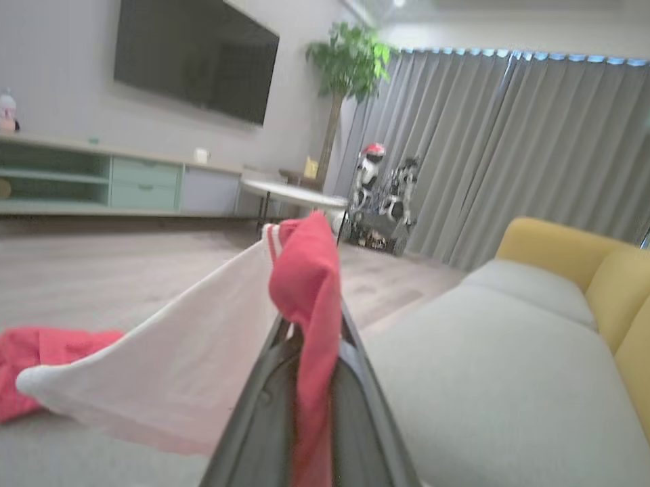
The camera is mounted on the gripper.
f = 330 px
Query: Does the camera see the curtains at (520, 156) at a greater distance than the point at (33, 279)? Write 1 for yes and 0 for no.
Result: 1
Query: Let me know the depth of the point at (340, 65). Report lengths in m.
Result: Around 3.20 meters.
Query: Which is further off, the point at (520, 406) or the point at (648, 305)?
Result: The point at (648, 305).
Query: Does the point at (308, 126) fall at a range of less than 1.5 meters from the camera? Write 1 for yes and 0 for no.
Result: 0
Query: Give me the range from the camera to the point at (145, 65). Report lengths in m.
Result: Around 2.04 meters.
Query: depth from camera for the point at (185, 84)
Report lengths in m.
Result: Around 2.28 meters.
